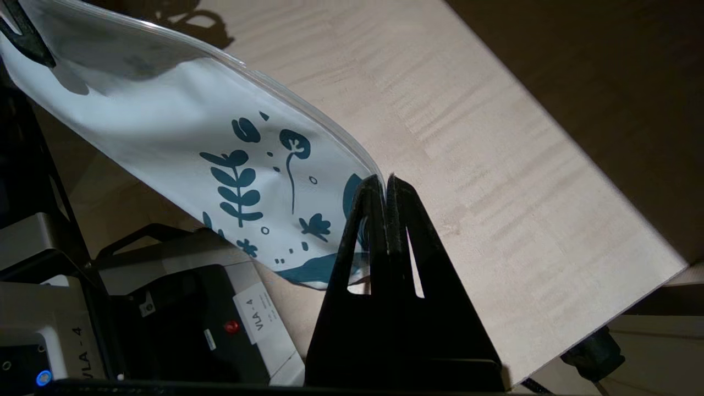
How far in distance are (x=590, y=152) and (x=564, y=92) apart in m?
0.04

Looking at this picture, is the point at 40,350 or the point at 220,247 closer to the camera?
the point at 40,350

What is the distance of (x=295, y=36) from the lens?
26.0cm

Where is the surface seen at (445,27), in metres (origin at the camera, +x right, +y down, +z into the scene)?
(0.065, -0.121, 0.253)

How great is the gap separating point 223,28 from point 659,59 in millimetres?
307

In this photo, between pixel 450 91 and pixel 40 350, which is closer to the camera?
pixel 450 91

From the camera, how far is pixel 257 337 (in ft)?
2.26

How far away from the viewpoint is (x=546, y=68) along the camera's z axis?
0.780ft

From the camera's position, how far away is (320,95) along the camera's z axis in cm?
24.2

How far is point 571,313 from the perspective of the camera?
0.619 feet

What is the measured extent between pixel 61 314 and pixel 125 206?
844 mm

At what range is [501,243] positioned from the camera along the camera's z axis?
0.666 ft

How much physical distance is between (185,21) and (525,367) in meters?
0.33

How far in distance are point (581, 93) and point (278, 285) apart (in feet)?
0.75

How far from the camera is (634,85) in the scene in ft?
0.75

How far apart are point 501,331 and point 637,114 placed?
0.537ft

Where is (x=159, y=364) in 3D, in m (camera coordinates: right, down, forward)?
(-0.294, 0.253, 0.525)

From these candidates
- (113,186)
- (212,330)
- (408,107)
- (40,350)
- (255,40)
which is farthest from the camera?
(113,186)

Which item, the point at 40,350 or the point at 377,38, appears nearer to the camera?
the point at 377,38

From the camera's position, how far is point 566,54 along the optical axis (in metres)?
0.24

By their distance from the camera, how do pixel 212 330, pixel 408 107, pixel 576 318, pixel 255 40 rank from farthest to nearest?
pixel 212 330, pixel 255 40, pixel 408 107, pixel 576 318

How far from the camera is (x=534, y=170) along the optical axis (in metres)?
0.22

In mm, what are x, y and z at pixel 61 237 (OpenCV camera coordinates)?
(-363, 51, 433)
